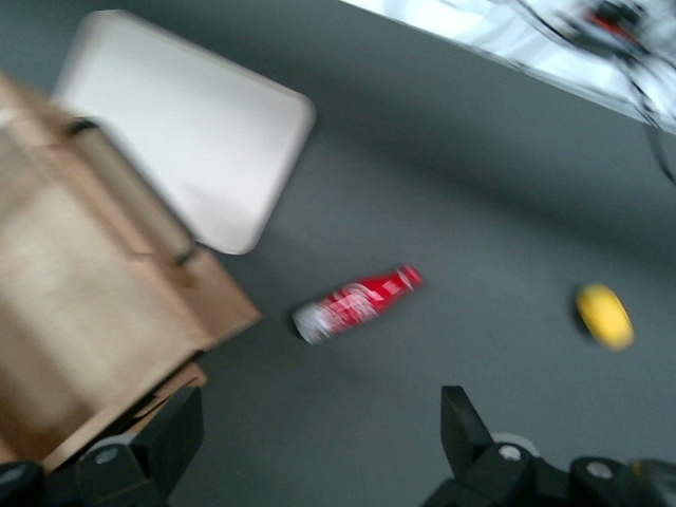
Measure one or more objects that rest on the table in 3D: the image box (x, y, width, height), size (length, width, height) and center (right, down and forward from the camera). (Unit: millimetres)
- red bottle: [293, 264, 129, 80]; [194, 58, 24]; [31, 72, 604] mm

